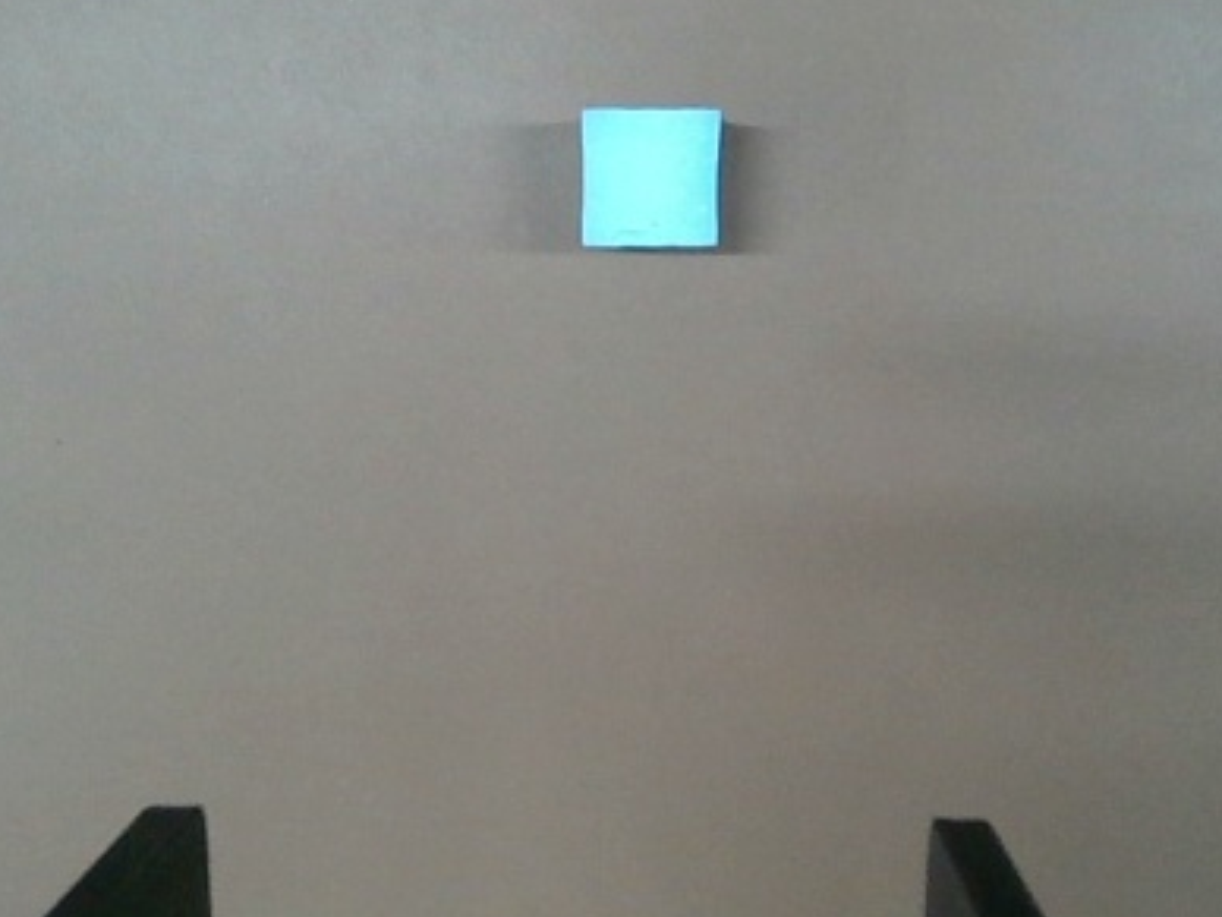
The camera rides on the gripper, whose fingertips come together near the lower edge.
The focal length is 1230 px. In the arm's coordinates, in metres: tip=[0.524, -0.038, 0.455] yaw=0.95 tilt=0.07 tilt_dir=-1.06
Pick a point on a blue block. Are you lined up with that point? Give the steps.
Blue block: at (647, 159)
Spot straight below the gripper: (652, 416)
Gap right in the image ≈ 0.002 m
Gap up in the image ≈ 0.122 m
Image right, in the arm's axes = (cos(yaw), sin(yaw)) = (cos(0.95), sin(0.95)) = (0.582, 0.813)
Image up, in the arm's axes = (-sin(yaw), cos(yaw)) = (-0.813, 0.582)
Move = gap right * image right + gap up * image up = 0.002 * (0.582, 0.813) + 0.122 * (-0.813, 0.582) = (-0.098, 0.073) m
New position = tip + move = (0.524, -0.038) + (-0.098, 0.073) = (0.426, 0.035) m
Distance to move = sqrt((-0.098)^2 + 0.073^2) = 0.122 m
Lined up (within 0.02 m)? 0.122 >= 0.02, so no
